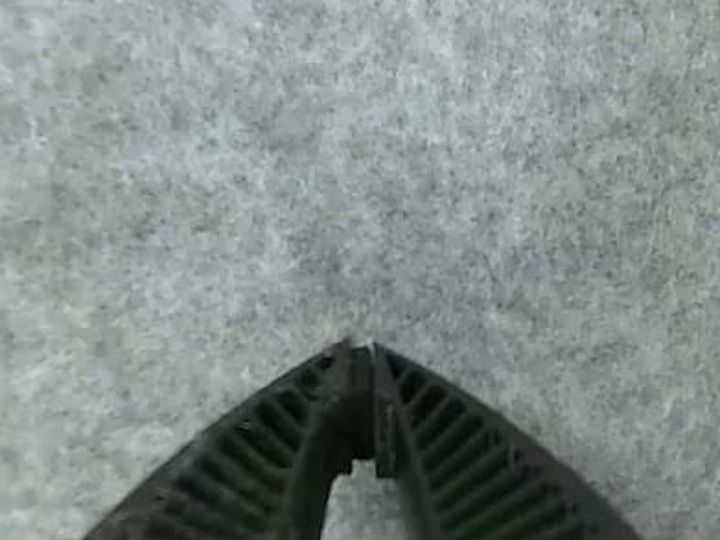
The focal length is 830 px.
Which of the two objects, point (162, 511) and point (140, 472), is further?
point (140, 472)

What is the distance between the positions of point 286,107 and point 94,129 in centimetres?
3.0

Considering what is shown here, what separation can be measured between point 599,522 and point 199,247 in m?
0.08

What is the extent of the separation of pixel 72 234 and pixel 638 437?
95mm

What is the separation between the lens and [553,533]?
0.290ft

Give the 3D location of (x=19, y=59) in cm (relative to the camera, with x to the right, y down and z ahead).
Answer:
(-5.4, -3.3, 13.8)

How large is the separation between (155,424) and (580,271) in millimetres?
72

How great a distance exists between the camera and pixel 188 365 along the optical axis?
0.14m

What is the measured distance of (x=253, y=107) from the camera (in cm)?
13.6

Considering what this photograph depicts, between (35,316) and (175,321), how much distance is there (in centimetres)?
2.2

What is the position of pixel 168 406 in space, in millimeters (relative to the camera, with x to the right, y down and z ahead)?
(-30, 21, 135)

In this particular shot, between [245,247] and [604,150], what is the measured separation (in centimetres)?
6.0

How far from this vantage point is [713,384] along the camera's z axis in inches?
5.11

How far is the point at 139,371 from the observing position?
0.14 meters

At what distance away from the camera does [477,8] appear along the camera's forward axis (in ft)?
0.44

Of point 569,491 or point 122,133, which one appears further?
point 122,133

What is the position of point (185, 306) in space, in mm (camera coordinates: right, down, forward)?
(-28, 6, 136)

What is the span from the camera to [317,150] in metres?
0.14

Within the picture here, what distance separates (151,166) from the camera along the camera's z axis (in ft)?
0.45

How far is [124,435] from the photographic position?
136mm
